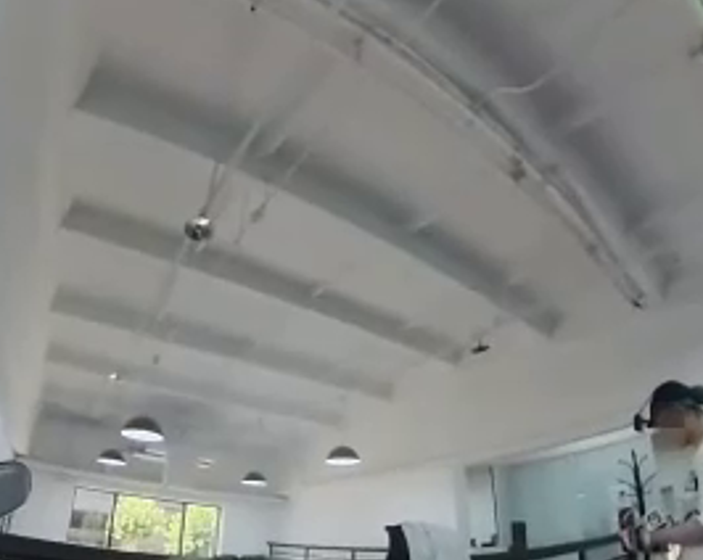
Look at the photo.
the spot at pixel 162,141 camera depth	250.5 centimeters
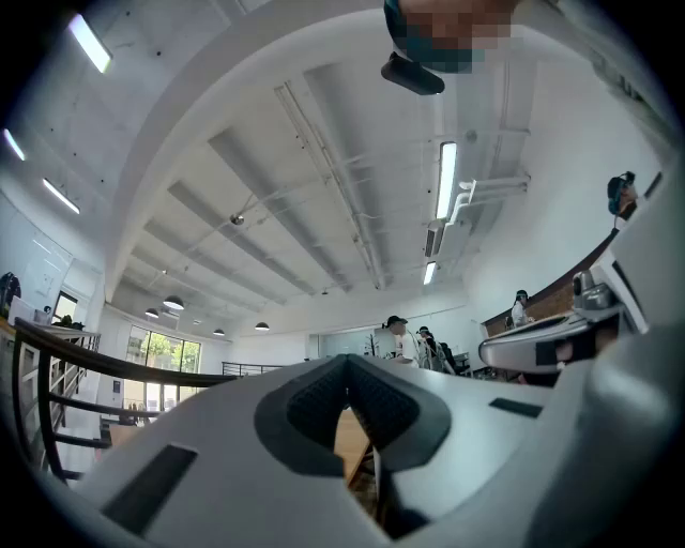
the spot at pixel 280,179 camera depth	224.5 centimeters
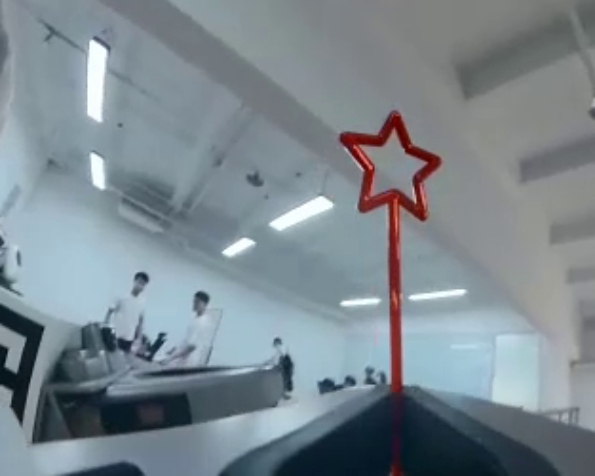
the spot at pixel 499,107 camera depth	214.0 centimeters
